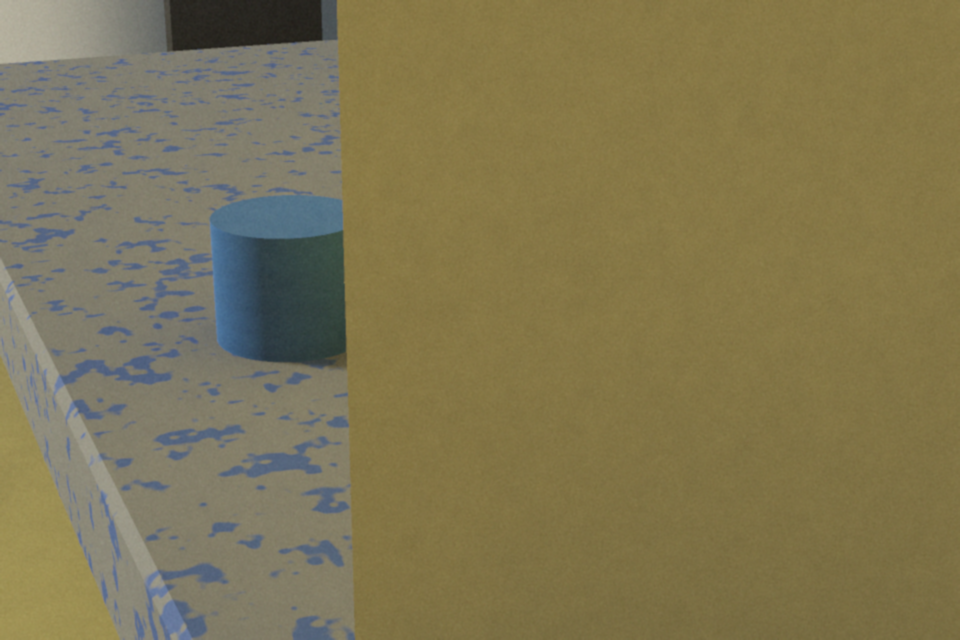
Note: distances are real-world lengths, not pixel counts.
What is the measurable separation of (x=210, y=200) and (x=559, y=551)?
256mm

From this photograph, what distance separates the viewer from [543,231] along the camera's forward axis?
6.21 inches

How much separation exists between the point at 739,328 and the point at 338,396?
13.3 cm

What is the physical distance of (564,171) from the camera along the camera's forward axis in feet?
0.509

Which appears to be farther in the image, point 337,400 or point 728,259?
point 337,400

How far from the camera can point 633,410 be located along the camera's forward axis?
163 millimetres

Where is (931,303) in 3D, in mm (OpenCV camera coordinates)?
(48, -2, 154)

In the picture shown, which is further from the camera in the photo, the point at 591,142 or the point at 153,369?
the point at 153,369

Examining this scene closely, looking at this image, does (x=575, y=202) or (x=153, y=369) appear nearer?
(x=575, y=202)

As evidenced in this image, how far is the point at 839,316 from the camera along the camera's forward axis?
0.512 feet

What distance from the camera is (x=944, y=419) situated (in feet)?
0.519

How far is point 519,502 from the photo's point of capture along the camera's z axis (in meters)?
0.170

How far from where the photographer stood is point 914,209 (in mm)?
151

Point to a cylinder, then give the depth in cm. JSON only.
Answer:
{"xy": [280, 278], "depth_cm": 28.8}

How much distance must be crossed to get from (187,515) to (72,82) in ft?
1.184

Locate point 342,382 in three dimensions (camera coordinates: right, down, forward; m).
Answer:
(-0.027, 0.012, 0.285)

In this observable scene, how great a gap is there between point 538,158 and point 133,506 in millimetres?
113

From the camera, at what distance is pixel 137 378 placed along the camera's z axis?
0.286m
